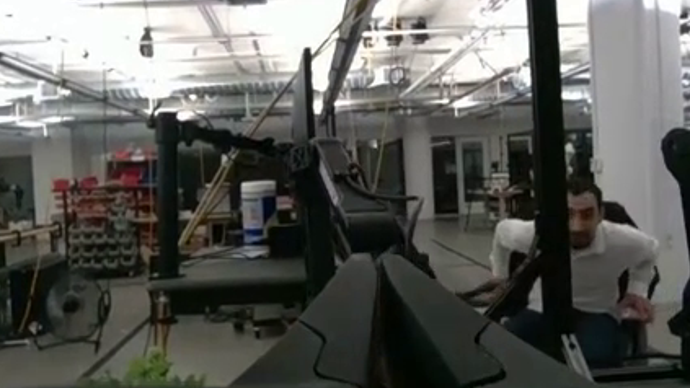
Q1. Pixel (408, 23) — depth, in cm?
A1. roughly 448.3 centimeters

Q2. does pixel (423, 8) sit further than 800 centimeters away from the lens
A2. no

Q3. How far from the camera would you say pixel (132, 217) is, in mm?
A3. roughly 4566 millimeters

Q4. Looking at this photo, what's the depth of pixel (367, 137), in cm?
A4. roughly 465.6 centimeters

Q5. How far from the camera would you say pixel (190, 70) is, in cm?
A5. roughly 461.7 centimeters

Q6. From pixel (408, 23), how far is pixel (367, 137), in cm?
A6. roughly 102.8 centimeters

